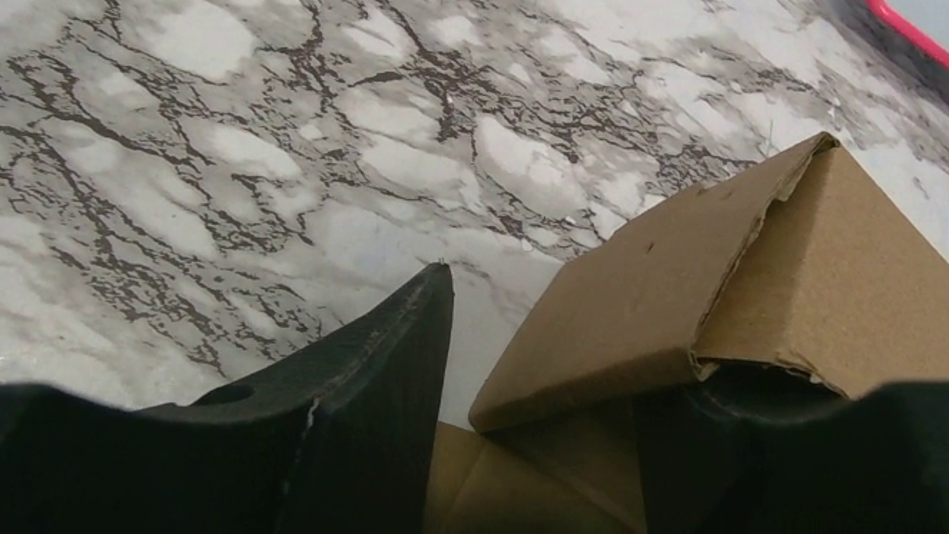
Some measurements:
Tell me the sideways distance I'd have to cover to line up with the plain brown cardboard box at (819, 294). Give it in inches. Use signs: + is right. 1.6
